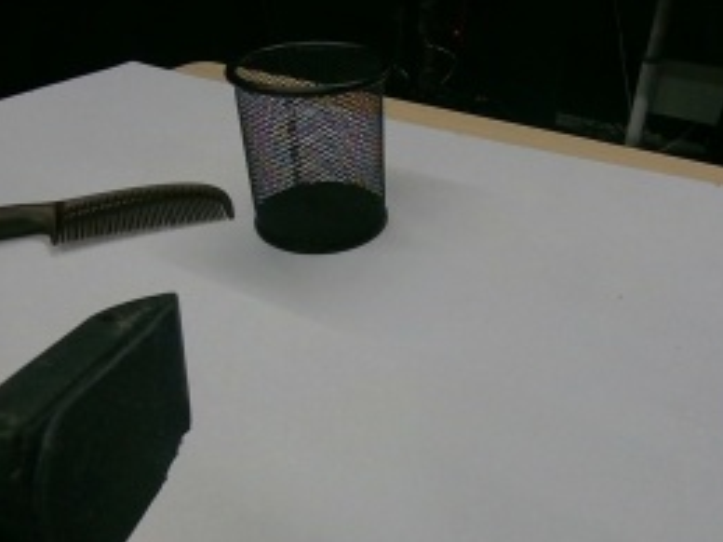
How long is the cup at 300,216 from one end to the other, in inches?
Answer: At full length, the cup at 300,216 measures close to 5.0in.
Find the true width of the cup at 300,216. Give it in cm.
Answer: To grasp the cup at 300,216, the gripper must open about 7.6cm.
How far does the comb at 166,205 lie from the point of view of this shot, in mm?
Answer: Seen from the camera, the comb at 166,205 lies at a depth of 391mm.
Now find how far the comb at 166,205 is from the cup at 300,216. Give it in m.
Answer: Straight-line distance, the cup at 300,216 to the comb at 166,205: 0.108m.
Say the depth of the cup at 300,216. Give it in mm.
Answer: The depth of the cup at 300,216 is 341mm.
